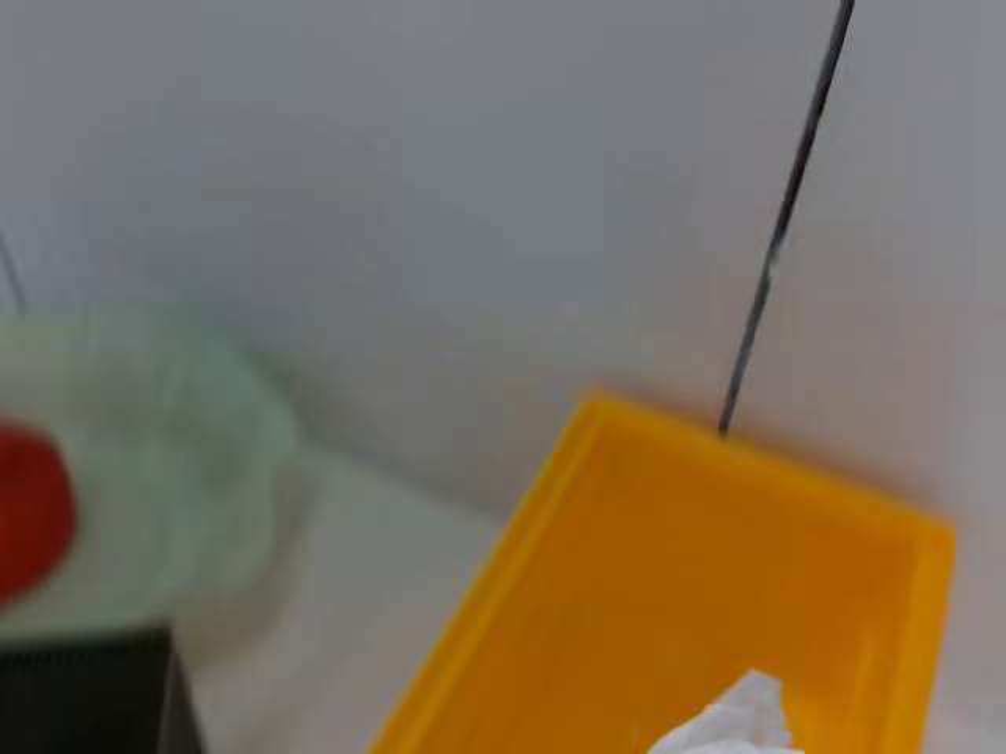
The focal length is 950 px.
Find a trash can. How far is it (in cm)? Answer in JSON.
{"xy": [660, 597], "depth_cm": 42.4}
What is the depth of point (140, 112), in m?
0.41
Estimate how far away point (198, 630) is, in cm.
41.4
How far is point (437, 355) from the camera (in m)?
0.43
